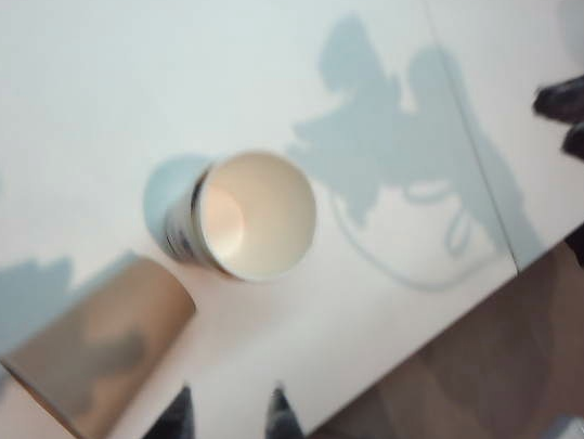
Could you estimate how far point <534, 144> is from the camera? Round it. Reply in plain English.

55cm from the camera.

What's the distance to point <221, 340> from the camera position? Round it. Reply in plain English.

36cm, roughly.

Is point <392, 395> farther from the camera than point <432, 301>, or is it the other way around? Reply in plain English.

Point <392, 395> lies farther out.

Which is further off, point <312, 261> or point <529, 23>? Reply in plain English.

Point <529, 23>.

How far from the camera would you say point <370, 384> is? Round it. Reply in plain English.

It's roughly 42cm from the lens.

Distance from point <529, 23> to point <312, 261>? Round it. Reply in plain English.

roughly 39cm

